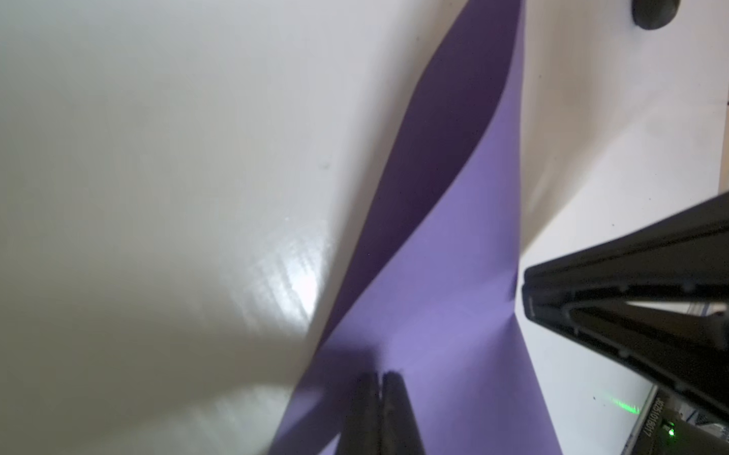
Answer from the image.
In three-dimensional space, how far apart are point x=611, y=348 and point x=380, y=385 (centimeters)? Looks like 9.3 cm.
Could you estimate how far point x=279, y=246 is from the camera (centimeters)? Approximately 7.8 cm.
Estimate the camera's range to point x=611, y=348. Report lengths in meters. Maybe 0.126 m.
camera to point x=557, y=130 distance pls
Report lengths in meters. About 0.140 m from the camera.
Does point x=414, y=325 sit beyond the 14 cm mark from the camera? No
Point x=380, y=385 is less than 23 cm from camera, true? Yes
